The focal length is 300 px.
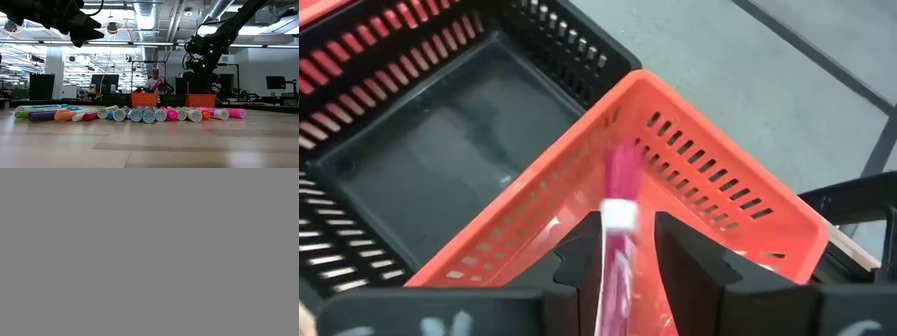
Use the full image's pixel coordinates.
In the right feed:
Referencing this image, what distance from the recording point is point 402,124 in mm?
169

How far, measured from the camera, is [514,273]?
0.15 m

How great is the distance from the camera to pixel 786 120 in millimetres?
1267

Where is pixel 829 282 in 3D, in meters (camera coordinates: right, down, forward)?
(0.134, 0.066, 0.174)

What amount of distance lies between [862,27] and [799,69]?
21.11 inches

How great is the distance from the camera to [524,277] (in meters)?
0.06

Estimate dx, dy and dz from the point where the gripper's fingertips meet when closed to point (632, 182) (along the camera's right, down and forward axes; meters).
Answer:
(0.007, -0.011, 0.056)

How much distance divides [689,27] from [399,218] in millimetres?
1430

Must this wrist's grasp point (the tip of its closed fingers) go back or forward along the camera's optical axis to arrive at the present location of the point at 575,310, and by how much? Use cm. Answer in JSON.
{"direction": "back", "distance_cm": 5.3}

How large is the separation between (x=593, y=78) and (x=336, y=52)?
0.390 ft

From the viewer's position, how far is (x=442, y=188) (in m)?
0.16

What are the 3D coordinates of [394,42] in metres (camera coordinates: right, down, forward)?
(-0.103, -0.065, 0.152)

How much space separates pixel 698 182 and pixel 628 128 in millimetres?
48

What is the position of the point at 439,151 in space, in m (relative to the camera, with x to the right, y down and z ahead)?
(-0.090, -0.010, 0.169)

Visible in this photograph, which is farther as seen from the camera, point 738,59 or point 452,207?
point 738,59

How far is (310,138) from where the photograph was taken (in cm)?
14.9

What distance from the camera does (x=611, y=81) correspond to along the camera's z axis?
158 mm

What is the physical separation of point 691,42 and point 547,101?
130.0cm

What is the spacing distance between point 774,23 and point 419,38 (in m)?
1.69

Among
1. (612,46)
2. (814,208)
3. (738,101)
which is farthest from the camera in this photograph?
(738,101)

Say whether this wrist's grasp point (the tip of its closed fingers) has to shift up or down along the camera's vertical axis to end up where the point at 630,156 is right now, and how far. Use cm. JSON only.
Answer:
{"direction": "up", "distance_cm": 2.6}

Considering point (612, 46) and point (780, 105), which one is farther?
point (780, 105)

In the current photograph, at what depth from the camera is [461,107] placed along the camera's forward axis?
0.18 m

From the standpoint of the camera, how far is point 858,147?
4.255 feet

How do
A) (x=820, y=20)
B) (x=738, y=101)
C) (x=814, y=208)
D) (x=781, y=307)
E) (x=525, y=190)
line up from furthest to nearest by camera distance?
(x=820, y=20) → (x=738, y=101) → (x=814, y=208) → (x=525, y=190) → (x=781, y=307)

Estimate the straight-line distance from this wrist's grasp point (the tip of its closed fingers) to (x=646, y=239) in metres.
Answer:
0.07

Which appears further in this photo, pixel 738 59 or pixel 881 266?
pixel 738 59
